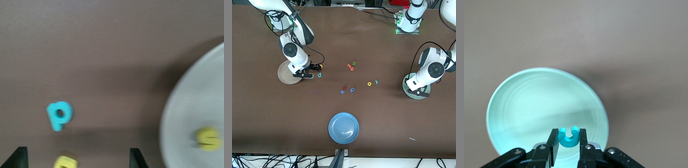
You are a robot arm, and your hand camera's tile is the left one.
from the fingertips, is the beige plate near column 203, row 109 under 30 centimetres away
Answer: Yes.
